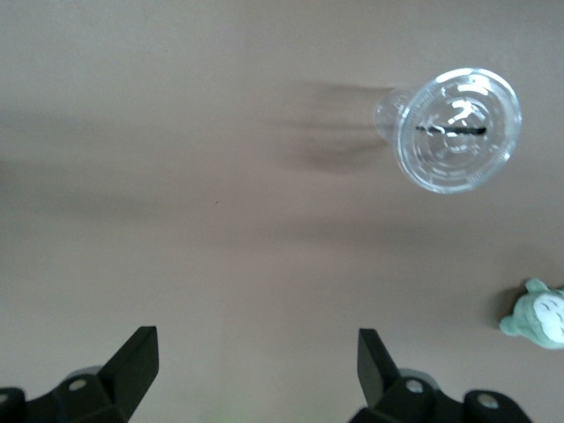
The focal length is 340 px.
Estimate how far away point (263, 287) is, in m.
0.483
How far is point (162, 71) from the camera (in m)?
0.375
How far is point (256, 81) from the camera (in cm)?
38.2
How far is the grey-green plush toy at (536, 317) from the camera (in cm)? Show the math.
Physical size ≈ 7.9 cm
Opposite edges: (530, 339), (547, 286)
Apparent size = sqrt((547 - 530)^2 + (339 - 286)^2) = 56 px
Depth = focal length * physical size / apparent size = 340 * 7.9 / 56 = 48.0 cm
